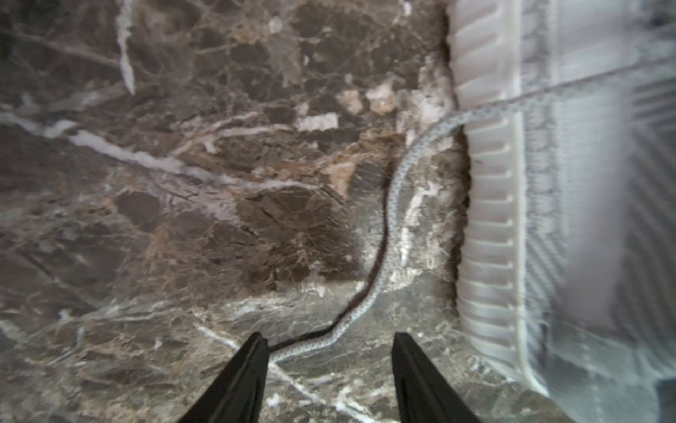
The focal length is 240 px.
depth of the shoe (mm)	85
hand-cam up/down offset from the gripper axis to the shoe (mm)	up: 32
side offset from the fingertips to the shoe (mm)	right: 85
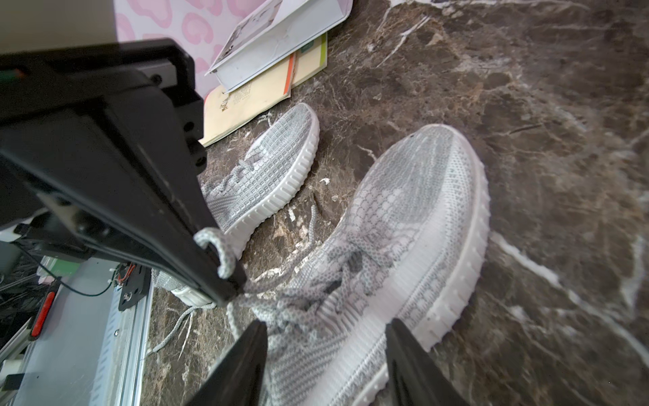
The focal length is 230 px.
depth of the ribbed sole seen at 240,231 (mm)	248
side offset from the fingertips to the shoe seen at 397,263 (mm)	right: 43
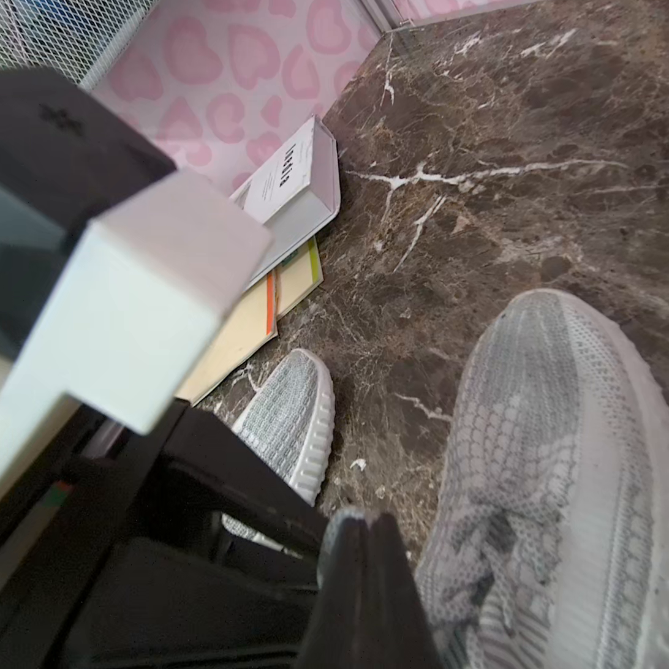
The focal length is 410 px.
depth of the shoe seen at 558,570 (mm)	135
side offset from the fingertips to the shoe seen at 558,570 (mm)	right: 64
